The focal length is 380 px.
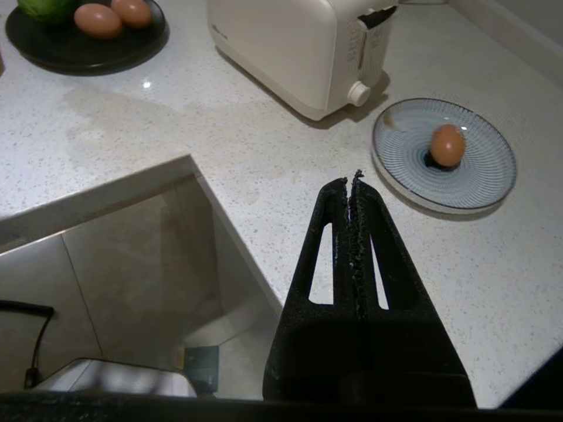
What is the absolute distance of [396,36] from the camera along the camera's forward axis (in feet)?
2.090

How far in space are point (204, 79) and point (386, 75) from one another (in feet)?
0.892

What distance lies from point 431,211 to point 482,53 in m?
0.378

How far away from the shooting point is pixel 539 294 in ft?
1.255

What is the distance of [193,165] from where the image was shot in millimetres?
461

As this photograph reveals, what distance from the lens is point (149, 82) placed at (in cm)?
52.3

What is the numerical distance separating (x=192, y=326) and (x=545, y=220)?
1.018m

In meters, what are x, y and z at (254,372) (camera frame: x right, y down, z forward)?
(-0.076, 0.473, 1.115)

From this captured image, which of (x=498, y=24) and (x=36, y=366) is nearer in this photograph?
(x=498, y=24)

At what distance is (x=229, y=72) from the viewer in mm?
547

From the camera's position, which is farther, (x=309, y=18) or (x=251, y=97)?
(x=251, y=97)

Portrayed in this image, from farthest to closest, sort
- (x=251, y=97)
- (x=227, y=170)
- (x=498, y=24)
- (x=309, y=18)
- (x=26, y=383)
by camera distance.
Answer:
(x=26, y=383) → (x=498, y=24) → (x=251, y=97) → (x=227, y=170) → (x=309, y=18)

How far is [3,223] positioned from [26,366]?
94.1cm

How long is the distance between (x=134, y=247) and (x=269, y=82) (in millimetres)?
1001

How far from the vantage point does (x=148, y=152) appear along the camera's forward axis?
0.457 metres

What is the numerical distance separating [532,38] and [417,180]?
0.401 meters

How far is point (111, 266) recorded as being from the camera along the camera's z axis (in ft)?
4.217

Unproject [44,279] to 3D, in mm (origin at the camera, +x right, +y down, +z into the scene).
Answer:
(-746, 216, 1256)

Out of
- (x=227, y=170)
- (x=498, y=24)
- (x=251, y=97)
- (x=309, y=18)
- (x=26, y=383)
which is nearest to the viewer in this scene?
(x=309, y=18)

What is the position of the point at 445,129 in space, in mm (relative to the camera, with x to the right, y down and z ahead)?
(199, -100, 445)

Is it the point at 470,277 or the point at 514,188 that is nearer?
the point at 470,277

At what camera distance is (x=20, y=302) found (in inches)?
47.67

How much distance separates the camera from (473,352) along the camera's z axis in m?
0.345
